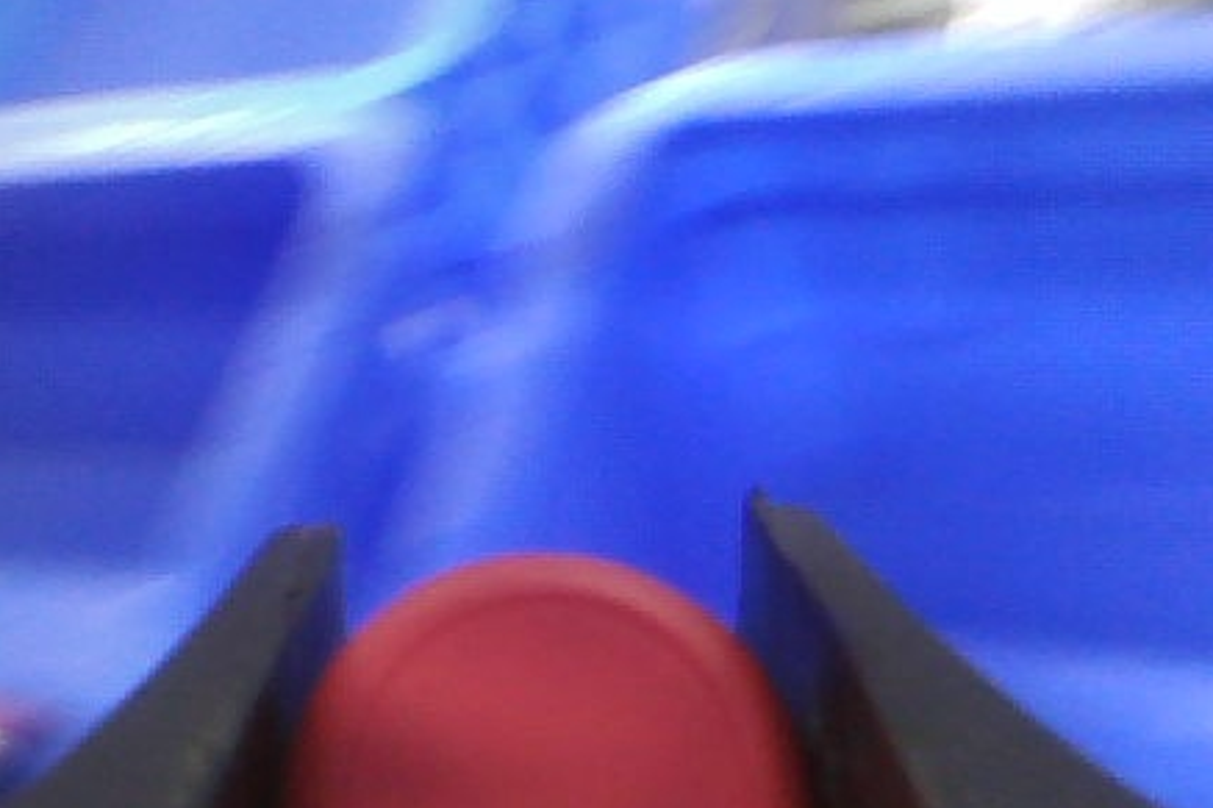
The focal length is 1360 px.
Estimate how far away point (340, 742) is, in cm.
9.4
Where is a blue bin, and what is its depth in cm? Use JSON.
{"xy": [1045, 306], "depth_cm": 31.7}
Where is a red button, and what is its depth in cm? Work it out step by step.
Location: (545, 756)
Endpoints: (298, 749), (798, 749)
Apparent span = 798 − 298 = 500 px
Real span ≈ 3.4 cm
Distance from the camera = focal length × real span / apparent span = 1360 × 3.4 / 500 = 9.2 cm
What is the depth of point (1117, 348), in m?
0.32
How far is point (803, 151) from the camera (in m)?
0.30
